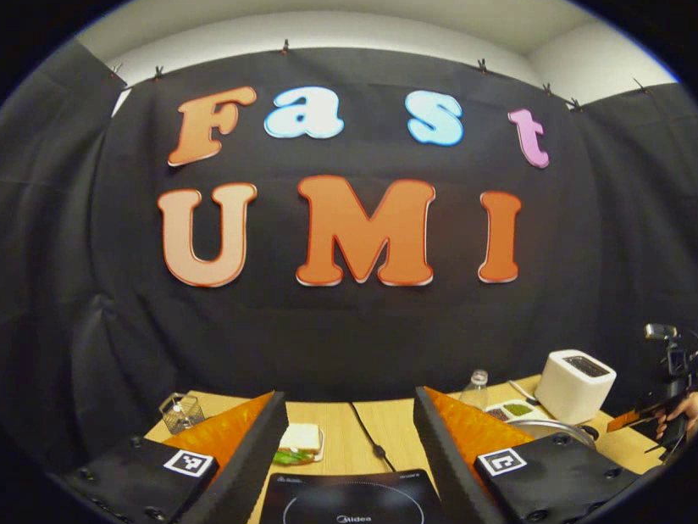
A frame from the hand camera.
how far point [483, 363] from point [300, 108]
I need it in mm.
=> About 872mm
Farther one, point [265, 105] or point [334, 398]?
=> Point [334, 398]
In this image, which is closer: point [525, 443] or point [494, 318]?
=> Point [525, 443]
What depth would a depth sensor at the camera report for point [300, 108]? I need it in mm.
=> About 531mm
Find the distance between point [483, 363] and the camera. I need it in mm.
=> About 618mm
